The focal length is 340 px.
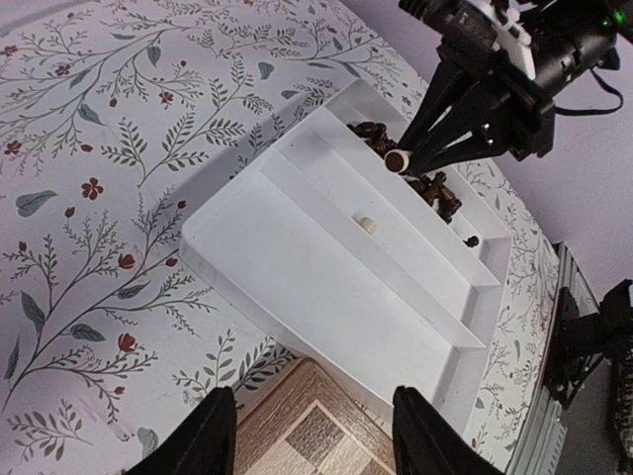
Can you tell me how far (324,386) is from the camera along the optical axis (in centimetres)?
20.3

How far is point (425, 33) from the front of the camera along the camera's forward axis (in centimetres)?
48.8

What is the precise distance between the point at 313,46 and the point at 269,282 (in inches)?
12.33

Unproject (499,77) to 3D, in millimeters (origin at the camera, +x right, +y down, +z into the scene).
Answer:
(120, -99, 178)

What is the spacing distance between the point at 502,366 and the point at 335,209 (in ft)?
0.890

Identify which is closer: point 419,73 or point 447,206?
point 447,206

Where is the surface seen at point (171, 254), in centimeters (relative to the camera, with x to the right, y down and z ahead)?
(-9.6, 1.5, 21.5)

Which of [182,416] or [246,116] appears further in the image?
[246,116]

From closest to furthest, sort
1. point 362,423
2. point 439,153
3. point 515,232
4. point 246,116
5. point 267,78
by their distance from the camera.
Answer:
point 362,423
point 439,153
point 246,116
point 267,78
point 515,232

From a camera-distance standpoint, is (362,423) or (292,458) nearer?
(292,458)

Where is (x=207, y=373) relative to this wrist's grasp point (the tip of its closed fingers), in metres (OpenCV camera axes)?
(-0.068, 0.038, 0.102)

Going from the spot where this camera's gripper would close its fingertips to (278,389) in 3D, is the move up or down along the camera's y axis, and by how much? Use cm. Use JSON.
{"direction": "down", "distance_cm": 4.3}

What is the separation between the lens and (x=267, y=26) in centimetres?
36.4

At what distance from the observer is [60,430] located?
0.450 feet

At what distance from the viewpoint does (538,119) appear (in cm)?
16.7

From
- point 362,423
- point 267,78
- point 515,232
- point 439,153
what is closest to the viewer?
point 362,423

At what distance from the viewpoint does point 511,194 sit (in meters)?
0.486

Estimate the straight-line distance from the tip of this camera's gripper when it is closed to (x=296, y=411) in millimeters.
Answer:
111

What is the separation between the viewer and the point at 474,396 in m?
0.249

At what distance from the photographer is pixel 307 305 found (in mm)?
246

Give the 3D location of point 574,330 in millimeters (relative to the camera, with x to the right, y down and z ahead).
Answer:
(383, 143, 380)

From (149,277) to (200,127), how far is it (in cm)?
13.4

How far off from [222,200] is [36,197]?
139 mm

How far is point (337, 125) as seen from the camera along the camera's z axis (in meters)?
0.299

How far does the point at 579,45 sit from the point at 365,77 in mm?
287

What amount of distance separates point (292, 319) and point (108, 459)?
15.9 cm

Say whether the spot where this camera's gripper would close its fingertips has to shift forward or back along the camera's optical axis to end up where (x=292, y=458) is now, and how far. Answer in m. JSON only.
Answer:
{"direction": "forward", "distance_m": 0.080}
